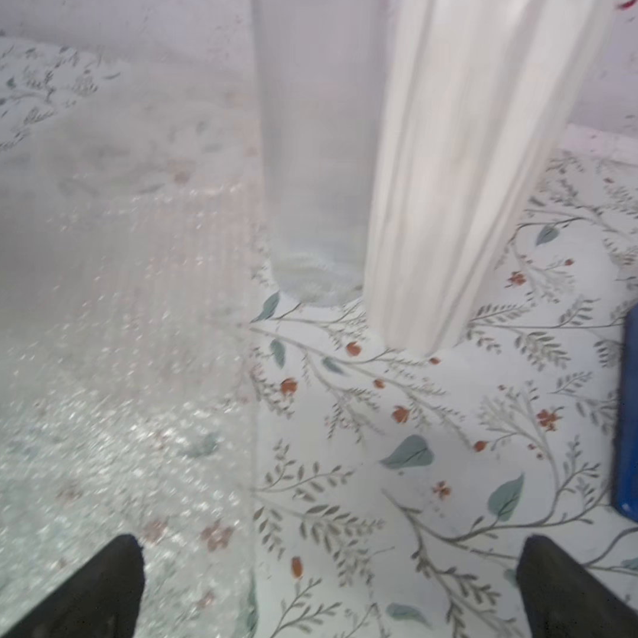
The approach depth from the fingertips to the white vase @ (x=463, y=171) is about 0.116 m.
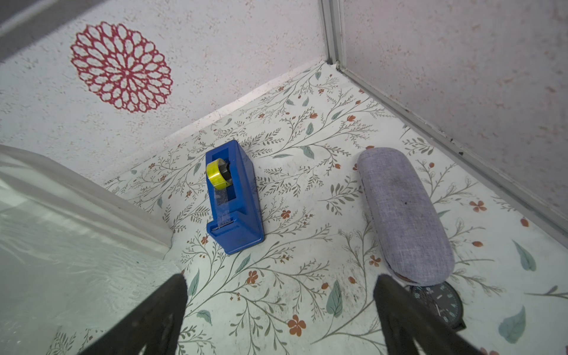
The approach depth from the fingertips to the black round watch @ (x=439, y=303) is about 0.052 m.
